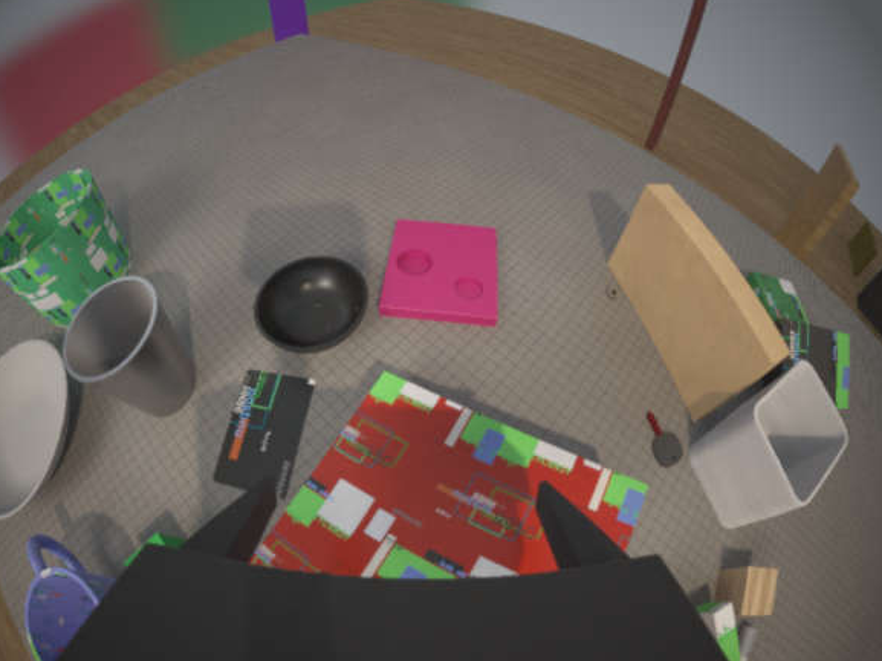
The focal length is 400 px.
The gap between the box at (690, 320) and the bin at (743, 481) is 1.0 cm.
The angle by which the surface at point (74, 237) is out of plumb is 2°.
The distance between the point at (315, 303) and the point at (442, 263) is 10.4 cm.
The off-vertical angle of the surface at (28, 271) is 2°.
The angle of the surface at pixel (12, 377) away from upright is 45°.
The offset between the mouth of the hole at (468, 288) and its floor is 0.5 cm.
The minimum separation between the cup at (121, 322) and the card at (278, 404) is 3.8 cm.
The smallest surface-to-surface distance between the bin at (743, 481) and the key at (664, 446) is 0.8 cm.
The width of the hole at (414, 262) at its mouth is 2.9 cm.
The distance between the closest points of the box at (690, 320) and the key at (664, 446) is 2.5 cm.
